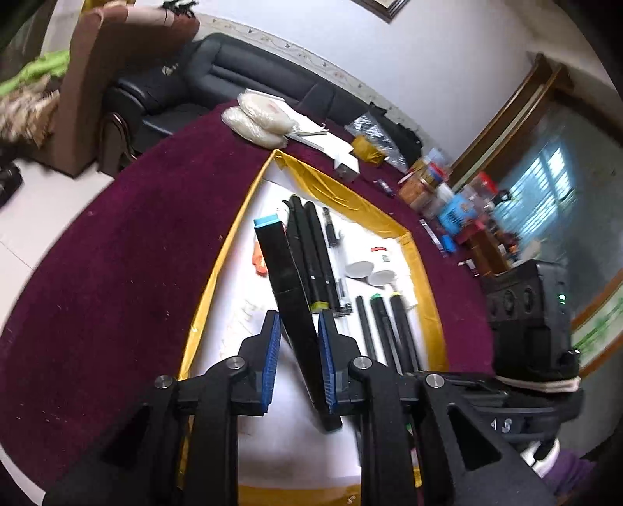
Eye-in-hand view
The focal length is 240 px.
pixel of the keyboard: keyboard not visible
